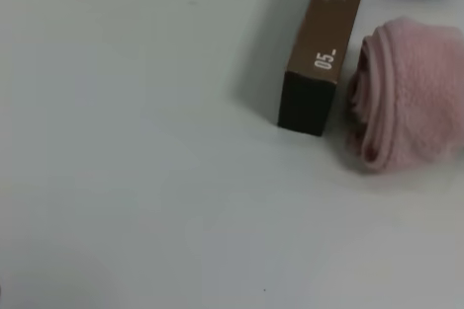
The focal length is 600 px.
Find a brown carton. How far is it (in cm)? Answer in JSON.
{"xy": [313, 71], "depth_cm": 37.2}
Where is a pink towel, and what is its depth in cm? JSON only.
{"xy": [414, 96], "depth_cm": 35.5}
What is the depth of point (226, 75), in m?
0.453
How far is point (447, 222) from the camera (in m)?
0.379
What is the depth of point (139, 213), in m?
0.387
